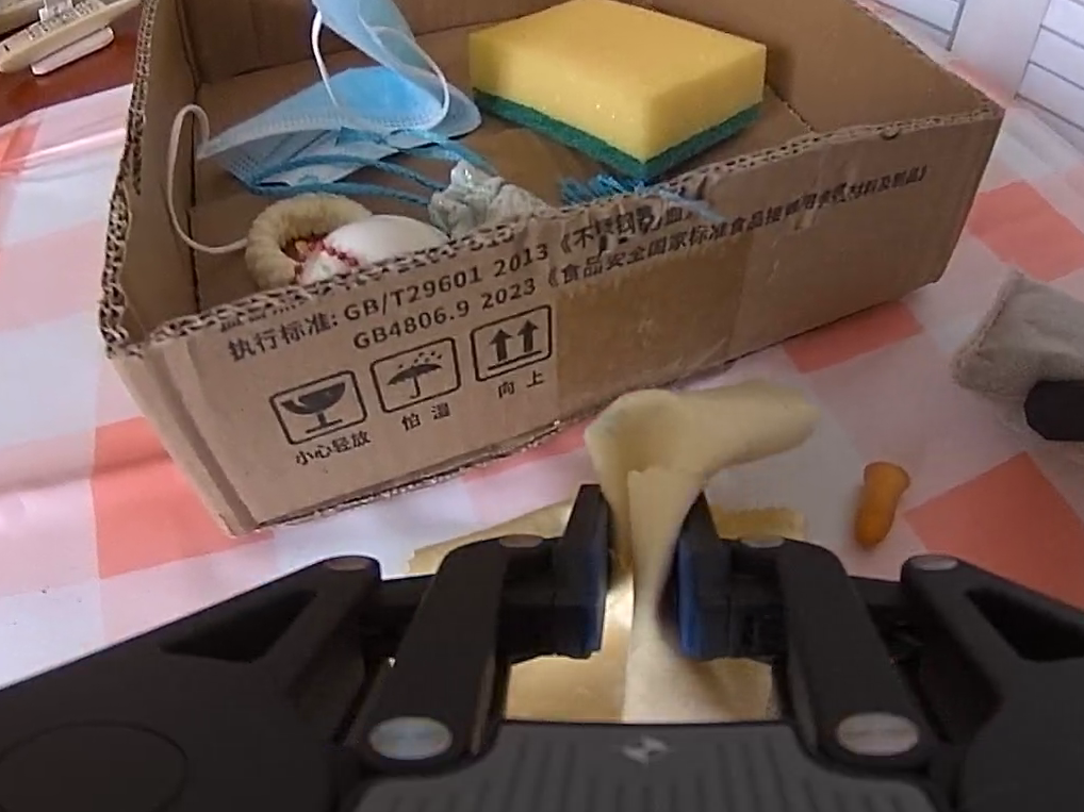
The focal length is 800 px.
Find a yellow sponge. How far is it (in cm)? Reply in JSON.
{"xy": [638, 89], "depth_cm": 25.5}
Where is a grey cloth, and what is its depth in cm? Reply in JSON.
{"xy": [1034, 334], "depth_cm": 21.6}
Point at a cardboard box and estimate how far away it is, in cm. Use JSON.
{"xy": [294, 401], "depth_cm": 16.2}
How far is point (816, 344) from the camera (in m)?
0.256
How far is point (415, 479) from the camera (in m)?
0.204
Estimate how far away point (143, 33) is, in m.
0.236
